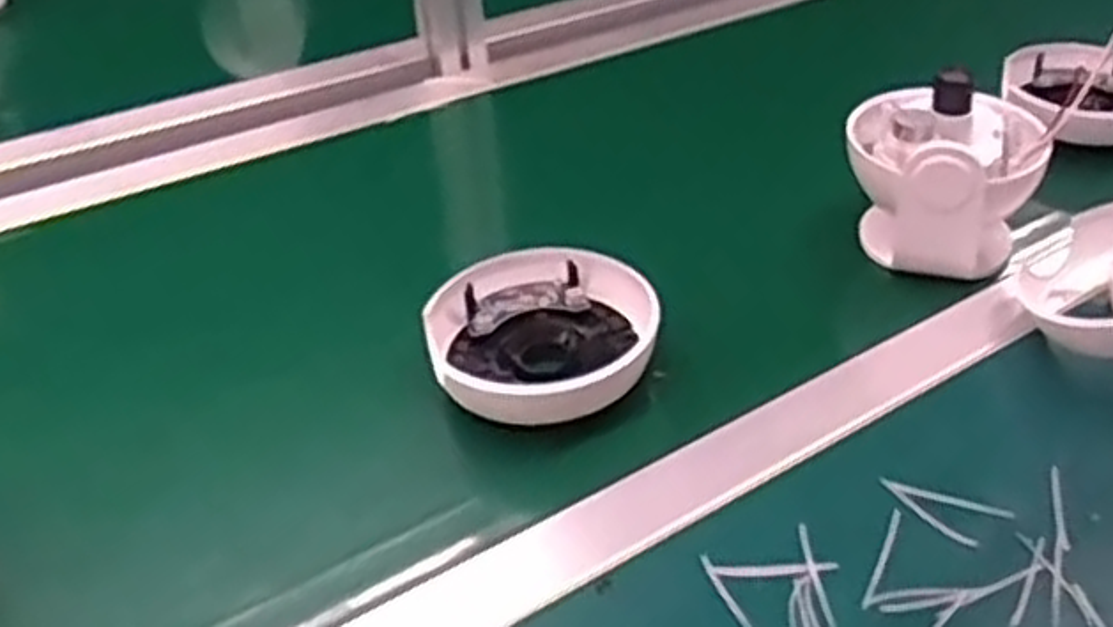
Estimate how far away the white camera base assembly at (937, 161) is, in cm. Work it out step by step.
Endpoints: (954, 68), (954, 280)
Real size ≈ 12.4 cm
Size in the image = 280 - 68 = 212 px
Focal length ≈ 1130 px
Distance = focal length · real size / size in the image = 1130 · 12.4 / 212 = 66.1 cm
